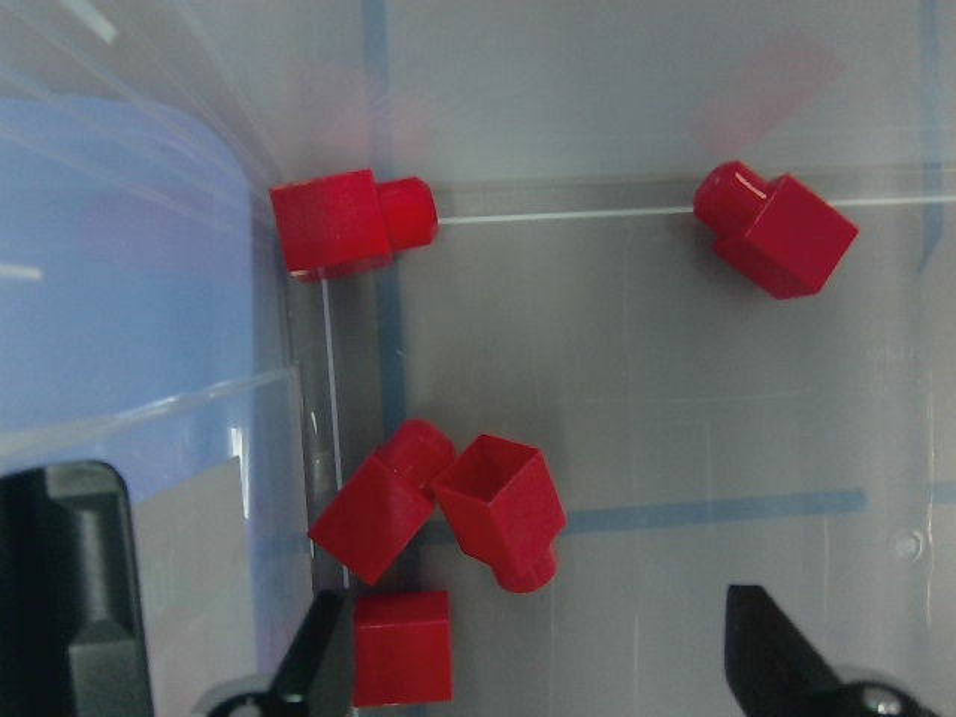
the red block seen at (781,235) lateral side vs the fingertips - Right.
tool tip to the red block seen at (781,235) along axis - 0.12 m.
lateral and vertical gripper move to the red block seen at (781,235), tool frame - Right by 0.10 m, up by 0.09 m.
